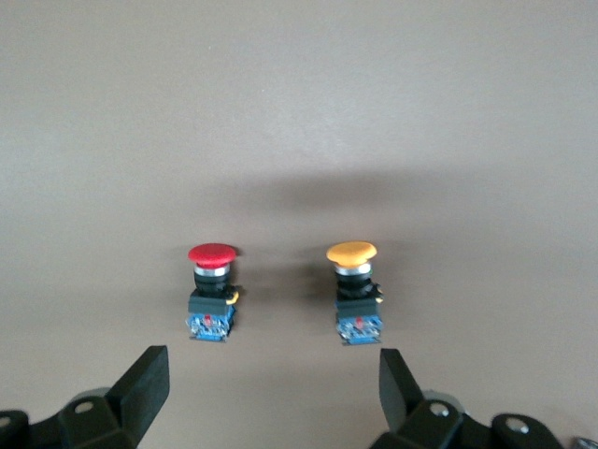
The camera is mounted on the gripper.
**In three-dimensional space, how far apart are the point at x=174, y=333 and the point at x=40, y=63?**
25.9 cm.

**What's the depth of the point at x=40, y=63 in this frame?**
29.8 cm.

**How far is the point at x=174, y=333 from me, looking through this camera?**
33.9 cm.

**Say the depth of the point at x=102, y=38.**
29.0 cm.

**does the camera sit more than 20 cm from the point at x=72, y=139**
Yep.

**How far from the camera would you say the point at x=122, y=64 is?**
29.3 cm.

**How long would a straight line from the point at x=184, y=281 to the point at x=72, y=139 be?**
15.5 cm.

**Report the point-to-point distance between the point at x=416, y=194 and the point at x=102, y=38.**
28.4 cm.

